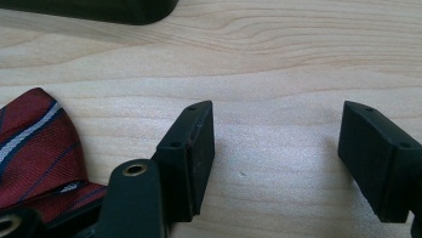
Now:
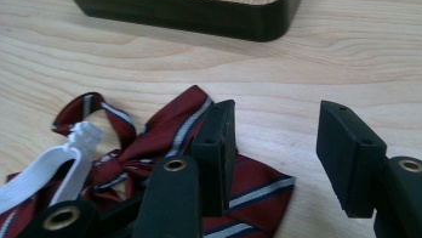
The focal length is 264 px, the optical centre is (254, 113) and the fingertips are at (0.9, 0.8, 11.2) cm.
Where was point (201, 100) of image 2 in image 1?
[45, 107]
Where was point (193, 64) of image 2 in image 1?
[41, 59]
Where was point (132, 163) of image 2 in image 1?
out of view
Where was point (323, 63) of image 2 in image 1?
[215, 49]
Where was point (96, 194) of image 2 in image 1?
out of view
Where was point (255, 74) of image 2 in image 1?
[128, 68]
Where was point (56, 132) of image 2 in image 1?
out of view
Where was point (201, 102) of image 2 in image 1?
[45, 111]
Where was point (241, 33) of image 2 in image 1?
[113, 14]
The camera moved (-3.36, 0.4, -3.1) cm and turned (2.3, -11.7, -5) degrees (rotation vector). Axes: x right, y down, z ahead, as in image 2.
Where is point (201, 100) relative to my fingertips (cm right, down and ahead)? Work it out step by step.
In image 1: (45, 107)
Lens distortion: small
Corrected for the turn = (45, 107) rotated by (-2.3, 11.7, 5) degrees = (122, 104)
Disparity in x = 122 - 201 = -79 px
Pixels from centre = 122 - 254 = -132 px
Depth = (focal length · move right - pixels from centre · move ahead) / disparity = (264 · (-3.36) - (-132) · (-3.1)) / (-79) = (-887.04 - 409.2) / (-79) = -1296.24 / (-79) = 16.4 cm
Right of the camera = (x - centre x) · depth / focal length = (201 - 254) · 16.4 / 264 = -3.3 cm
Down from the camera = (y - centre y) · depth / focal length = (100 - 113) · 16.4 / 264 = -0.8 cm
From the fingertips = (right, down, depth) - fingertips = (-3.3, -0.8, 16.4) - (0.9, 0.8, 11.2) = (-4.2, -1.6, 5.2) cm
Between the fingers? no
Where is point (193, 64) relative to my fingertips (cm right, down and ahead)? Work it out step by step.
In image 1: (41, 59)
Lens distortion: small
Corrected for the turn = (41, 59) rotated by (-2.3, 11.7, 5) degrees = (124, 62)
Disparity in x = 124 - 193 = -69 px
Pixels from centre = 124 - 254 = -130 px
Depth = (focal length · move right - pixels from centre · move ahead) / disparity = (264 · (-3.36) - (-130) · (-3.1)) / (-69) = (-887.04 - 403) / (-69) = -1290.04 / (-69) = 18.7 cm
Right of the camera = (x - centre x) · depth / focal length = (193 - 254) · 18.7 / 264 = -4.3 cm
Down from the camera = (y - centre y) · depth / focal length = (64 - 113) · 18.7 / 264 = -3.5 cm
From the fingertips = (right, down, depth) - fingertips = (-4.3, -3.5, 18.7) - (0.9, 0.8, 11.2) = (-5.2, -4.3, 7.5) cm
Between the fingers? no
